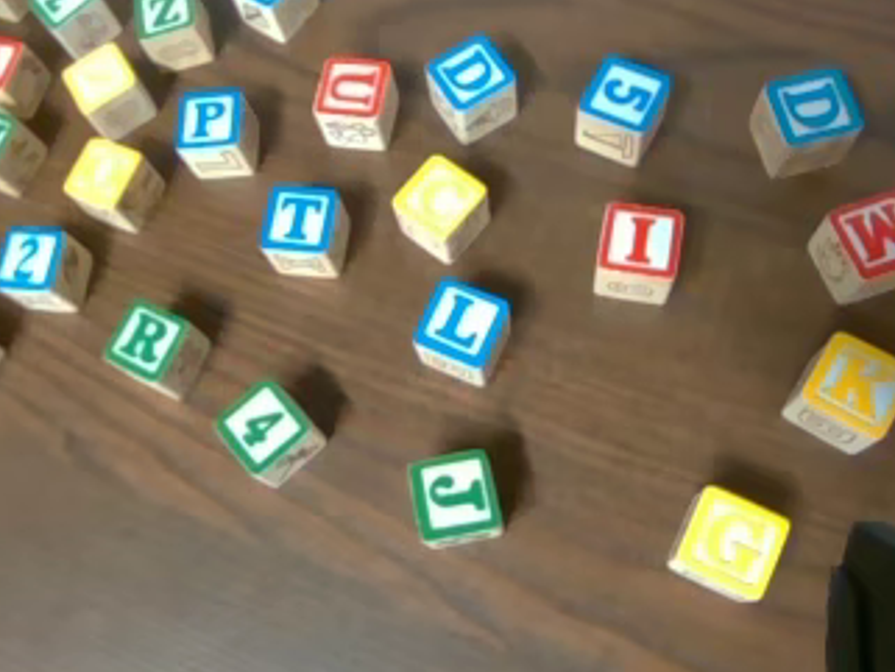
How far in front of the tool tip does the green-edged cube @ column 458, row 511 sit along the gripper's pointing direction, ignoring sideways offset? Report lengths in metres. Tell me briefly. 0.200 metres in the pointing direction.
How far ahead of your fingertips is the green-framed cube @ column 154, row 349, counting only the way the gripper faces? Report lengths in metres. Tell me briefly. 0.266 metres.
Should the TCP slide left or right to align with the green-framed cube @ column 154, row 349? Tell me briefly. Looks like left.
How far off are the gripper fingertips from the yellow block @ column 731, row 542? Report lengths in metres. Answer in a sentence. The yellow block @ column 731, row 542 is 0.259 metres away.
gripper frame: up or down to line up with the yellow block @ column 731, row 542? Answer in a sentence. To aim directly at the yellow block @ column 731, row 542, the end effector must shift, in its own frame, down.
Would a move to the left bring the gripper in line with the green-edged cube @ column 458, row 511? no
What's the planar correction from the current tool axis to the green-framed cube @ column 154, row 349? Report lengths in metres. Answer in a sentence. You'd move 0.083 metres to the left and 0.107 metres down.
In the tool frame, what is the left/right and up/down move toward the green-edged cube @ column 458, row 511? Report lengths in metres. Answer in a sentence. In the end effector's frame, pointing the fingers straight at the green-edged cube @ column 458, row 511 calls for a shift of 0.040 metres to the right and 0.139 metres down.
